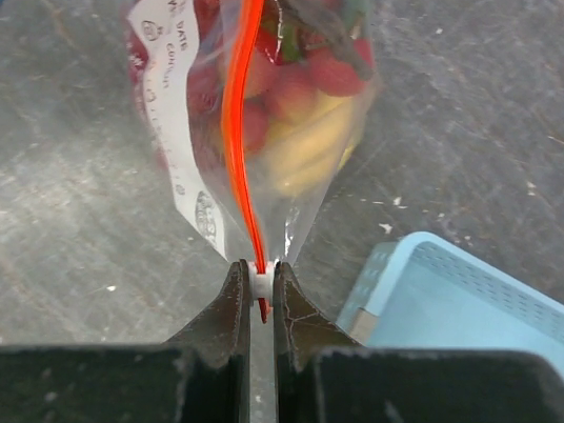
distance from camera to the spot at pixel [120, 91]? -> 33 centimetres
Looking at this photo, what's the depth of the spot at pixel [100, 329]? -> 32 centimetres
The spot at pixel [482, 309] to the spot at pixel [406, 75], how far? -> 22 centimetres
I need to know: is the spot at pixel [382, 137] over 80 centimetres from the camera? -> No
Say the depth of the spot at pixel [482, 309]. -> 36 centimetres
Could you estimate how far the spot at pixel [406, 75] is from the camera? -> 37 centimetres
